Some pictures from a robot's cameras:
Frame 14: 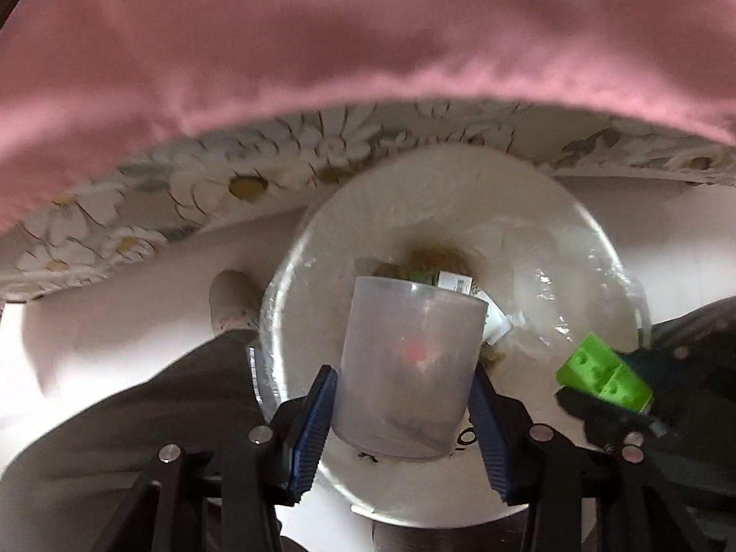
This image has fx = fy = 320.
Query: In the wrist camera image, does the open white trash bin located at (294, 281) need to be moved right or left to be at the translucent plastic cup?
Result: right
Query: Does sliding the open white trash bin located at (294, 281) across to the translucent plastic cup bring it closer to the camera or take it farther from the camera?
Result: closer
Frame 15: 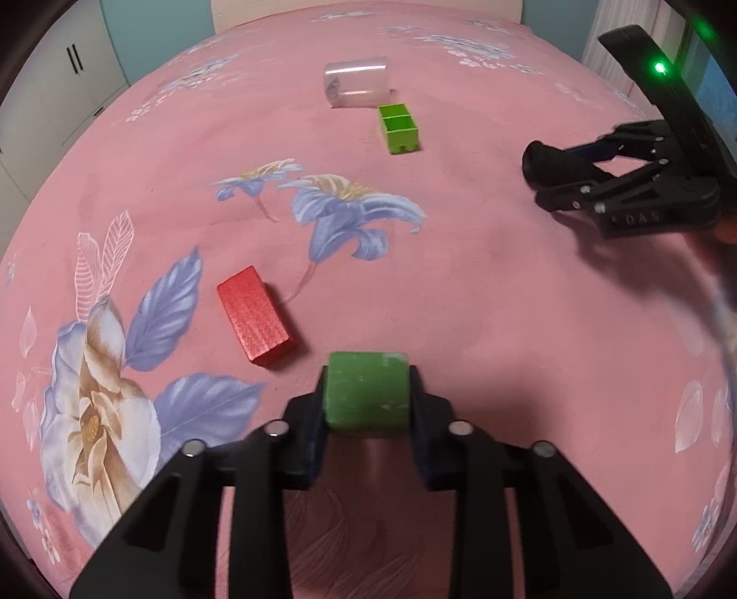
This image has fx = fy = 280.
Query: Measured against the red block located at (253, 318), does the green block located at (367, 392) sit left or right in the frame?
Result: right
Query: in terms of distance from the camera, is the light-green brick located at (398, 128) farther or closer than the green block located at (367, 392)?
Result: farther
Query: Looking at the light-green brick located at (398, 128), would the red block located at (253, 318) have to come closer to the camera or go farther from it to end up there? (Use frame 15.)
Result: farther
